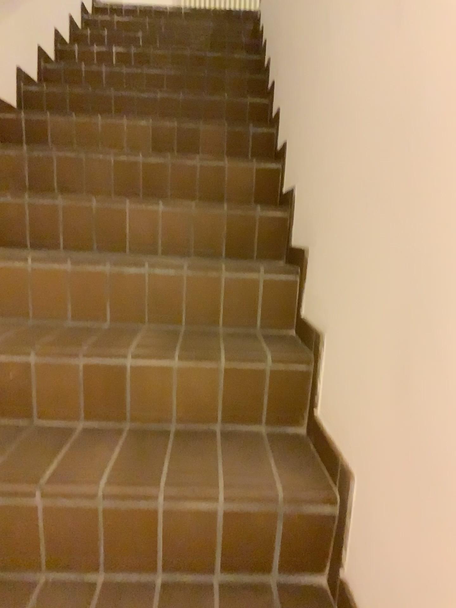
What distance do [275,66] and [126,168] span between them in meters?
0.92

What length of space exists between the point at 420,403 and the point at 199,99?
6.88 ft

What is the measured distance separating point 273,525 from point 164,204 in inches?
43.5

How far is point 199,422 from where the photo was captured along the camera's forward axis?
1.18m

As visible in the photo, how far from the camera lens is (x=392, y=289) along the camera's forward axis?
73 centimetres

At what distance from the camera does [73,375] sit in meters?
1.14

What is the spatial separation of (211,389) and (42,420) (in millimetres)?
383

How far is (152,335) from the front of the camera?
124 cm

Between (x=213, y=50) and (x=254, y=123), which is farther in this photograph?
(x=213, y=50)

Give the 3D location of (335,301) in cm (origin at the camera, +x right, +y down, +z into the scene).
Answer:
(22, 1, 104)

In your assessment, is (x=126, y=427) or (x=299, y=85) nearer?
(x=126, y=427)

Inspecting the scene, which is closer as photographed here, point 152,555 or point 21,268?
point 152,555

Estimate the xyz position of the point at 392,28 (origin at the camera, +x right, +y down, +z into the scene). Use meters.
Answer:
(0.26, -0.42, 0.80)

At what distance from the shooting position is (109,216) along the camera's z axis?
166cm

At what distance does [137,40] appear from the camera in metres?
3.05

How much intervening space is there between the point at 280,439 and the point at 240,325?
0.38 metres

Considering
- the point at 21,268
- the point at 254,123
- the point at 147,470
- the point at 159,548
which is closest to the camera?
the point at 159,548

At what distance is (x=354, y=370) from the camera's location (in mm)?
887

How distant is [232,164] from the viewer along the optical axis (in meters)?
1.98

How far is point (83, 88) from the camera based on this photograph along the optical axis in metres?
2.44

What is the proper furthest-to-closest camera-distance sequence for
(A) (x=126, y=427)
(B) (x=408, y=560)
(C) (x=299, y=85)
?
(C) (x=299, y=85), (A) (x=126, y=427), (B) (x=408, y=560)

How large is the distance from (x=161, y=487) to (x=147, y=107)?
6.01 ft

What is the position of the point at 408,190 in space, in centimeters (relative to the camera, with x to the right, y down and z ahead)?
(25, -15, 69)
